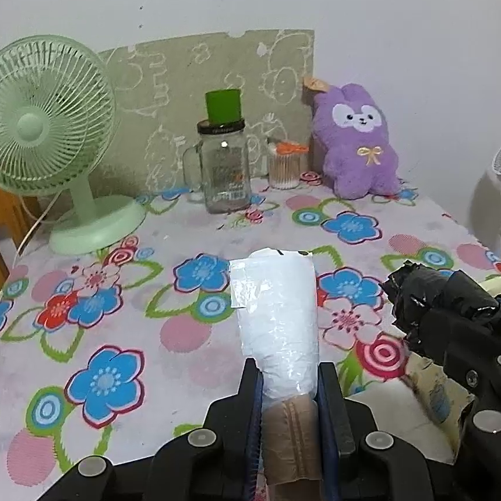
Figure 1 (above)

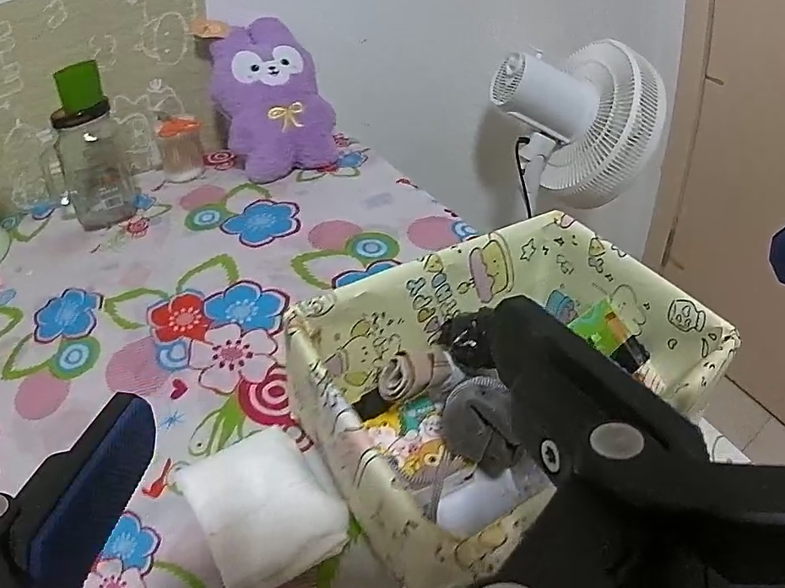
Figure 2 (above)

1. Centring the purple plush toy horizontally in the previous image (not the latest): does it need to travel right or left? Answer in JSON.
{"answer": "left"}
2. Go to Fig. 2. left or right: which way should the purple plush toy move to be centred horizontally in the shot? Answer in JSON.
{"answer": "right"}
